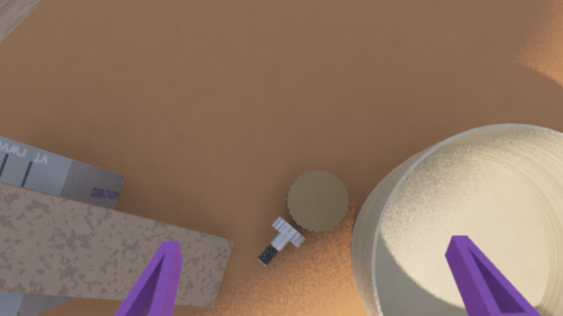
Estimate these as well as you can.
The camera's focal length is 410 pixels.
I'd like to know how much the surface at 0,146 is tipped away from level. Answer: Roughly 0°
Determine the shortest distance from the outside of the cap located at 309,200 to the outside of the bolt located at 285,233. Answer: Roughly 0.4 centimetres
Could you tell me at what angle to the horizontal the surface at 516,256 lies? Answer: Roughly 0°
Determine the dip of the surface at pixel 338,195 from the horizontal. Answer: Roughly 0°
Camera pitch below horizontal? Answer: Roughly 81°
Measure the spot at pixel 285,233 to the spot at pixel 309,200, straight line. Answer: Roughly 3.4 centimetres
